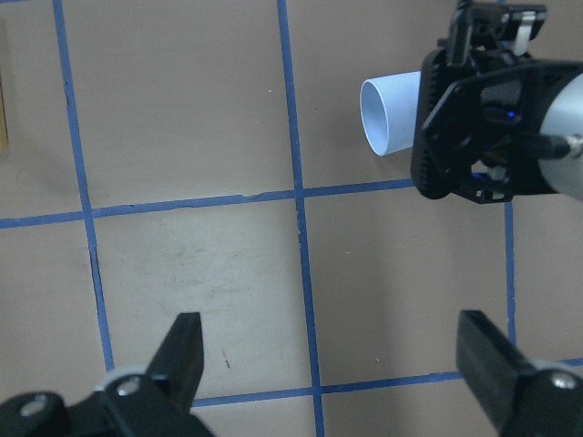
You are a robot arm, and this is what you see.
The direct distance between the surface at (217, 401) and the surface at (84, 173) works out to 30cm.
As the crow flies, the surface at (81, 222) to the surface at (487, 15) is 44cm.
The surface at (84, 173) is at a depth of 47cm.
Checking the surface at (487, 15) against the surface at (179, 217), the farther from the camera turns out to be the surface at (179, 217).
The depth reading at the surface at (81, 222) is 48cm.
